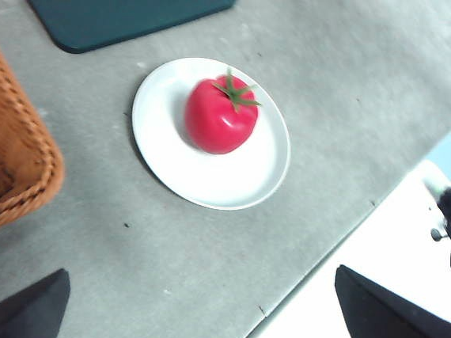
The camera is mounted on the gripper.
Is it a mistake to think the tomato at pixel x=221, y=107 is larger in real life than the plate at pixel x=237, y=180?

yes

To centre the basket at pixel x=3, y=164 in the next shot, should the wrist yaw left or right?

left

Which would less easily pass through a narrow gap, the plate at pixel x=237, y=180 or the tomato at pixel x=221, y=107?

the plate

